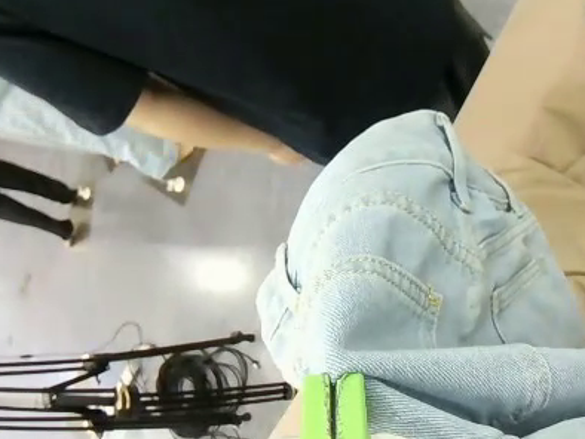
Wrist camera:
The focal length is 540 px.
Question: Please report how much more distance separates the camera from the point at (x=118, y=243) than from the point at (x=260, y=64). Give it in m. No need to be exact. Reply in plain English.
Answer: Something like 1.7 meters.

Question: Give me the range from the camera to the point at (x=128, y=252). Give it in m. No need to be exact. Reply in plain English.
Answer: About 2.1 meters.

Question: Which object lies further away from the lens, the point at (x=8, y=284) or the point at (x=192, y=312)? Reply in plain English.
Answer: The point at (x=8, y=284) lies farther out.

